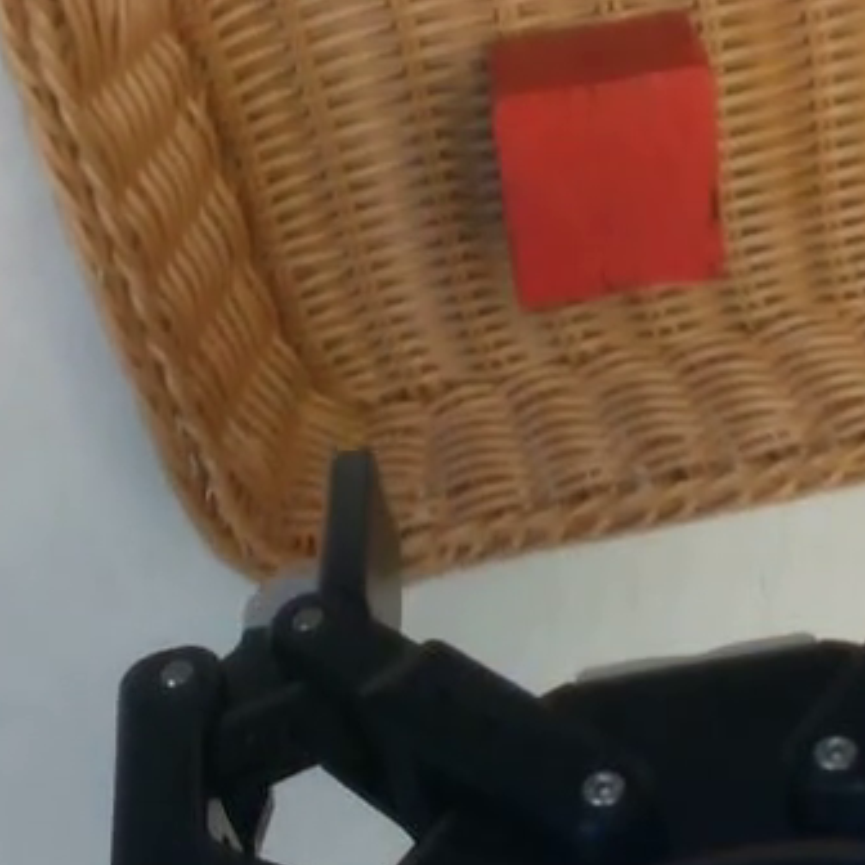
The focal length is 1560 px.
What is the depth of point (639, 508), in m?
0.404
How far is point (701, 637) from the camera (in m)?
0.510
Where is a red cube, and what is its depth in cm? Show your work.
Position in the image: (608, 158)
Edges: (497, 174), (717, 146)
Apparent span = √((717 − 497)² + (174 − 146)²) = 222 px
Real span ≈ 5.0 cm
Depth = focal length × real span ÷ apparent span = 1560 × 5.0 ÷ 222 = 35.1 cm
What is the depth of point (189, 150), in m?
0.392
